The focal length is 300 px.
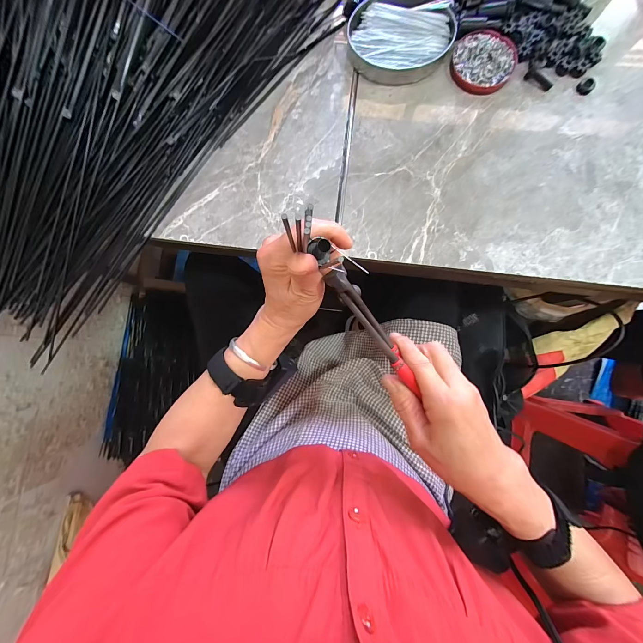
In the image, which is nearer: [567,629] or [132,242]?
[567,629]

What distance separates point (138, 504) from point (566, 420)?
1031mm

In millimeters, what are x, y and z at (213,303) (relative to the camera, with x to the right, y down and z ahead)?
(-195, -33, 536)

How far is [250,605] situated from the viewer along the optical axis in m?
0.18

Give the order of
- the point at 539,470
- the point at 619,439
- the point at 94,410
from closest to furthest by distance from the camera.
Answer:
the point at 619,439, the point at 94,410, the point at 539,470

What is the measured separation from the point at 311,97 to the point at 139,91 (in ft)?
0.69

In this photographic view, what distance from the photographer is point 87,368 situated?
0.87 meters

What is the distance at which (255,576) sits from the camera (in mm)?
196

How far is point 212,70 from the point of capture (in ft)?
1.23

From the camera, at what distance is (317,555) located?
0.698 feet

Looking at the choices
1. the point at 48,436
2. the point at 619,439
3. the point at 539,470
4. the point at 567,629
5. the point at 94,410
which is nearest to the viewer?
the point at 567,629

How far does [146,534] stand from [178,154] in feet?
1.32

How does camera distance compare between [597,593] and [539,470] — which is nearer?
[597,593]

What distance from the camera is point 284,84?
1.322 ft

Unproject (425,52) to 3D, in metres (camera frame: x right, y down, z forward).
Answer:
(0.135, -0.348, 0.386)

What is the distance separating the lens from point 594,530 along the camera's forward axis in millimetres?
676

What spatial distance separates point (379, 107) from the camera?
400 millimetres

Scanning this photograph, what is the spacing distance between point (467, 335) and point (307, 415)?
0.32 metres

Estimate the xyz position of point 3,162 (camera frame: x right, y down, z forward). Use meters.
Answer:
(-0.354, -0.177, 0.332)

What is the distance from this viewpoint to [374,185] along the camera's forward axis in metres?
0.39

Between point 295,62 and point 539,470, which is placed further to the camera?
point 539,470

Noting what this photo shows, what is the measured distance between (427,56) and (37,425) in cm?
109.4

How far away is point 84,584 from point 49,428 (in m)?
0.81
